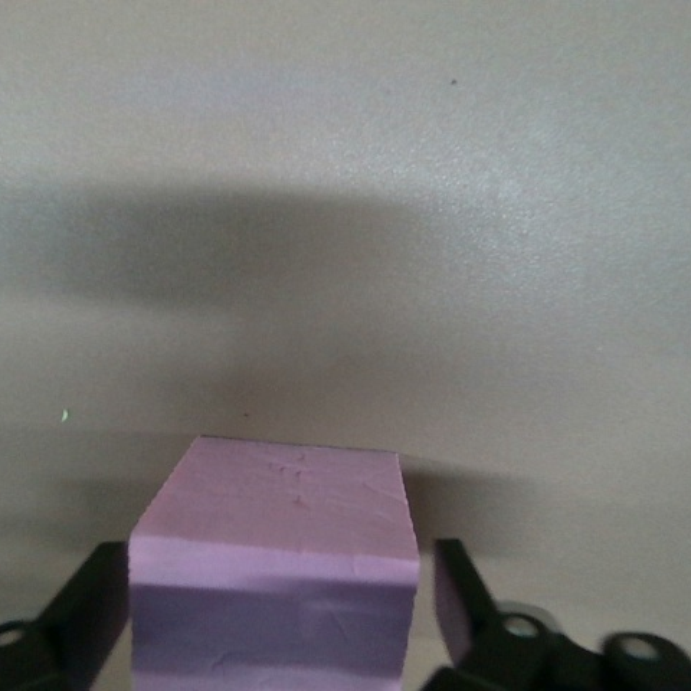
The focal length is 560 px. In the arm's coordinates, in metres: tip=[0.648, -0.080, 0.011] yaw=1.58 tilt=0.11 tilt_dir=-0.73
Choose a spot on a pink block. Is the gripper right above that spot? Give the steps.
Pink block: pixel (275, 550)
Going straight down, the gripper lands at: (282, 550)
Error right in the picture: about 0.005 m
Error up in the picture: about 0.025 m
Picture right, in the arm's axes = (cos(yaw), sin(yaw)) = (cos(1.58), sin(1.58)) = (-0.009, 1.000)
Picture up, in the arm's axes = (-sin(yaw), cos(yaw)) = (-1.000, -0.009)
Move = error right * picture right + error up * picture up = 0.005 * (-0.009, 1.000) + 0.025 * (-1.000, -0.009) = (-0.025, 0.005) m
New position = tip + move = (0.648, -0.080) + (-0.025, 0.005) = (0.623, -0.075) m
Distance to move = sqrt((-0.025)^2 + 0.005^2) = 0.025 m
Lined up (within 0.02 m)? 0.025 >= 0.02, so no
